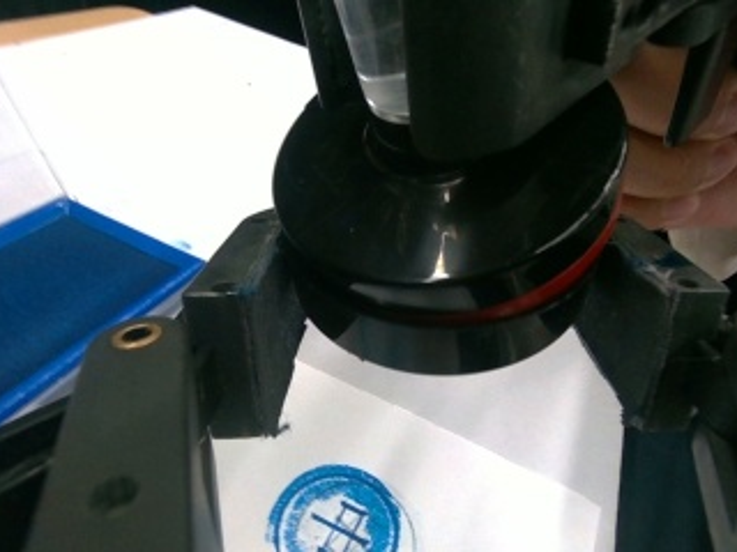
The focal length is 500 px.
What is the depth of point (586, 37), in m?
0.061
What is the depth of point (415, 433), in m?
0.196
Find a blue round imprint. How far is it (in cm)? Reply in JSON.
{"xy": [337, 511], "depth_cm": 16.7}
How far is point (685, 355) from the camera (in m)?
0.064
